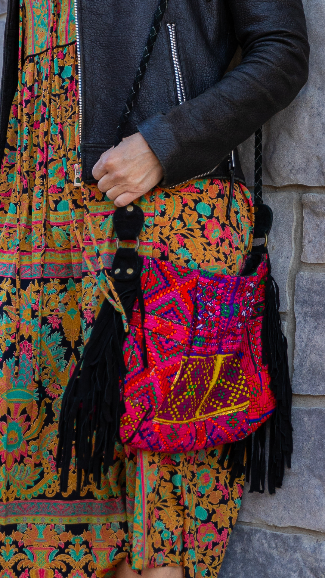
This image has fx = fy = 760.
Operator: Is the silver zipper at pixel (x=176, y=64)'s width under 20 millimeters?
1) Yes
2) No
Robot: 1
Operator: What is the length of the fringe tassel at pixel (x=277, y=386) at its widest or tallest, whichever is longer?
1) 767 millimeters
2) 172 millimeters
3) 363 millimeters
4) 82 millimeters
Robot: 3
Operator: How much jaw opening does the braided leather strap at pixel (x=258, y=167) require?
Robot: 10 millimeters
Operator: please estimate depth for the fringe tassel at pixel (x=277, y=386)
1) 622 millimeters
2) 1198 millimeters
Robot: 2
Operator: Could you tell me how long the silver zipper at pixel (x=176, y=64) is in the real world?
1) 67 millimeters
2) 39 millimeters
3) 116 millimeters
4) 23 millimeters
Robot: 3
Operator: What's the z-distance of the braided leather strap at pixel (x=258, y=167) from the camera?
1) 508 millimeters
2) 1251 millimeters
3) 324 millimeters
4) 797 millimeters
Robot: 2
